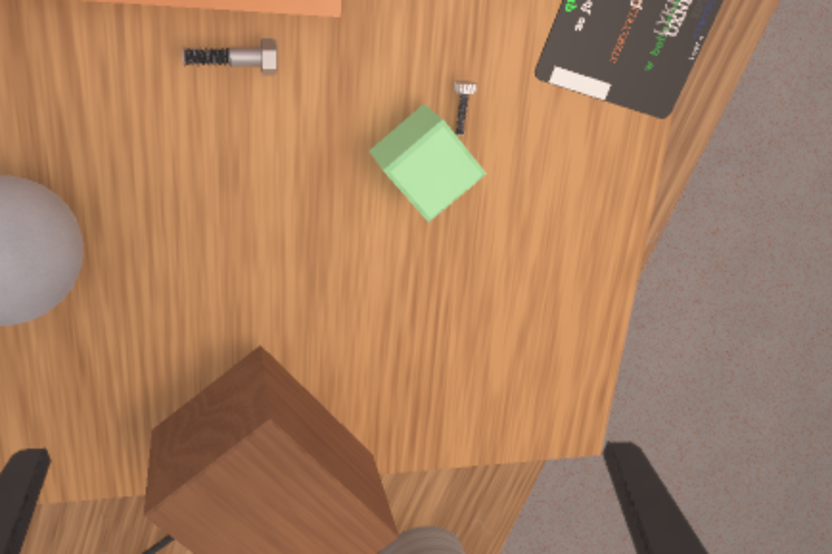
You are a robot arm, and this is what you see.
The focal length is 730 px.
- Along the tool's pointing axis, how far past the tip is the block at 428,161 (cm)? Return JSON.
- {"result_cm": 9.9}
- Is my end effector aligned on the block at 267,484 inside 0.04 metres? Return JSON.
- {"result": false}
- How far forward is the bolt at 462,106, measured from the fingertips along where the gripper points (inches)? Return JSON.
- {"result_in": 4.8}
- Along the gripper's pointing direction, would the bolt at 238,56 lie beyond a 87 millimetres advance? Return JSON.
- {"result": true}
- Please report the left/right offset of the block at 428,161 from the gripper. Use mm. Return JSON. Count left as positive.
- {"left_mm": -30}
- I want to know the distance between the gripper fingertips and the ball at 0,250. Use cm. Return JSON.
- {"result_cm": 10.5}
